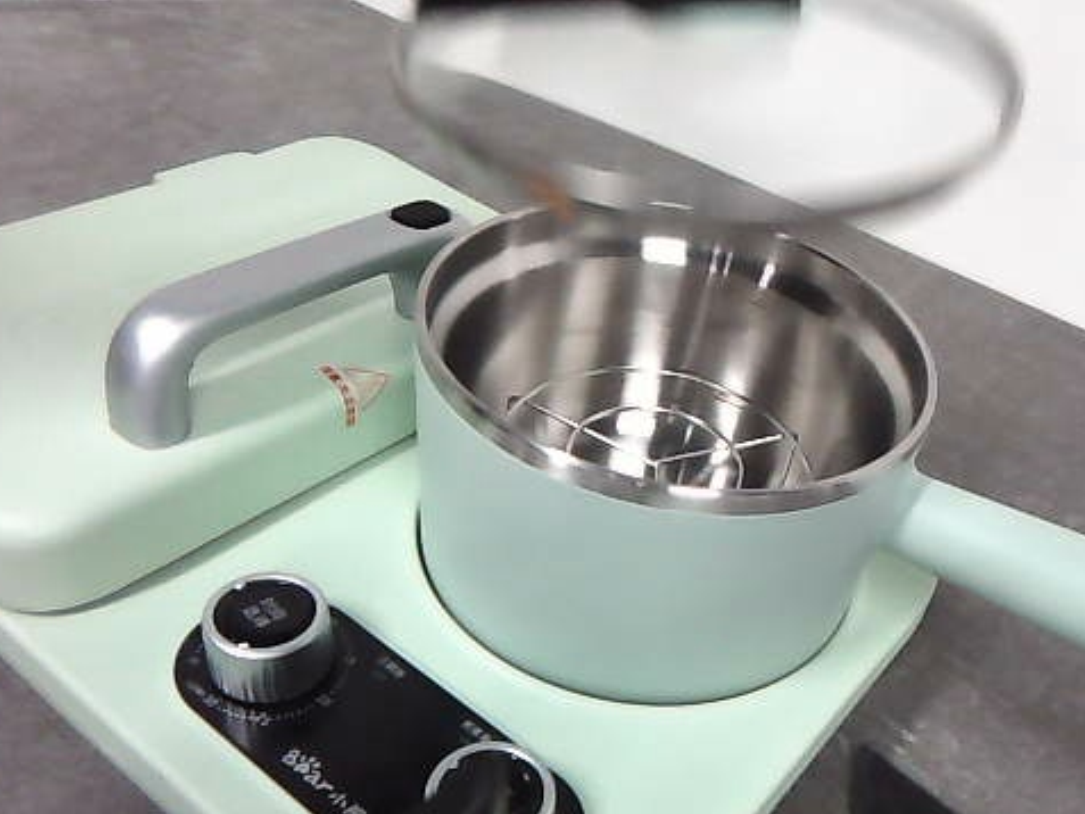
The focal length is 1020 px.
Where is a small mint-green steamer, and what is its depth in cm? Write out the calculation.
Location: (674, 417)
Edge pixels: (797, 242), (797, 667)
Span in pixels = 667 - 242 = 425 px
Real span: about 14.4 cm
Depth = focal length * real span / span in pixels = 1020 * 14.4 / 425 = 34.6 cm
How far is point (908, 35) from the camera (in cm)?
62.9
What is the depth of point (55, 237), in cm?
38.5
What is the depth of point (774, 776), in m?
0.30
